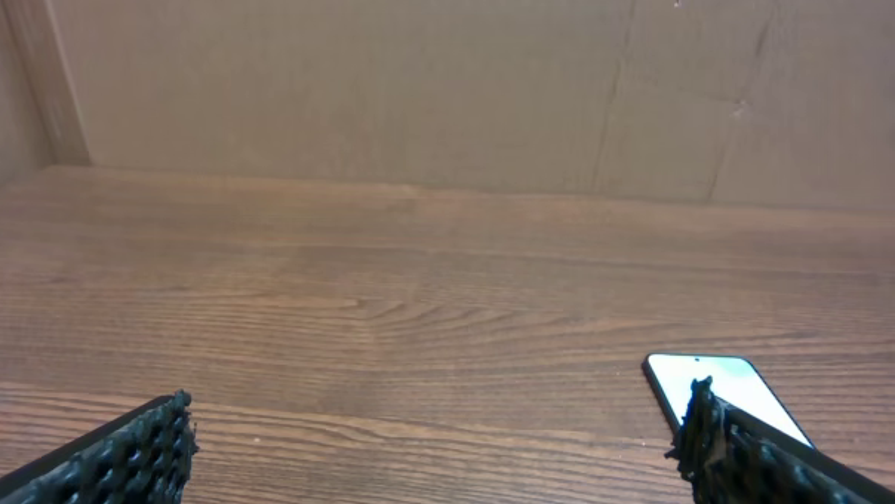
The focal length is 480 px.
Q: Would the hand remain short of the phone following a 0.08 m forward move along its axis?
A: yes
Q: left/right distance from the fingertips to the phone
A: right 0.176 m
